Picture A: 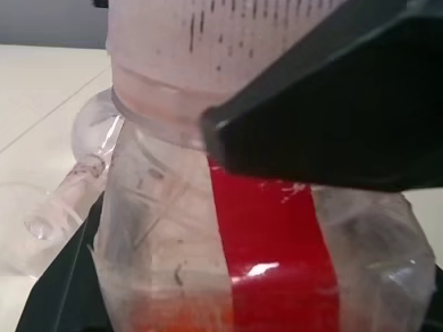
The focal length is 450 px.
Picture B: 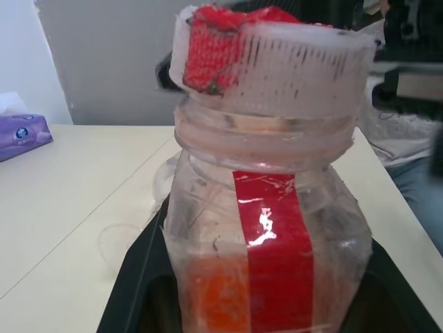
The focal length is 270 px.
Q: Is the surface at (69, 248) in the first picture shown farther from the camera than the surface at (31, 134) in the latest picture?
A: No
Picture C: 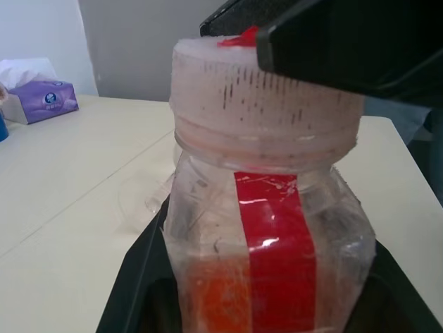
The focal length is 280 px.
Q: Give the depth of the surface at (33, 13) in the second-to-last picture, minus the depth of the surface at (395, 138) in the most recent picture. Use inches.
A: 8.7 inches
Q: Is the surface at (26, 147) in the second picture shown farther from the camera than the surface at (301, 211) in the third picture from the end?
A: Yes
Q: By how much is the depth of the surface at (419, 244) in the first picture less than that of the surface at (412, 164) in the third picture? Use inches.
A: 12.2 inches
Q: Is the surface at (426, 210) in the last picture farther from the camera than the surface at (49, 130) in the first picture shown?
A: No
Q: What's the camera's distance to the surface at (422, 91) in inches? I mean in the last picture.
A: Approx. 2.6 inches
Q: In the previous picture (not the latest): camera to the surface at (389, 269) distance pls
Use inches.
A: Approx. 2.5 inches
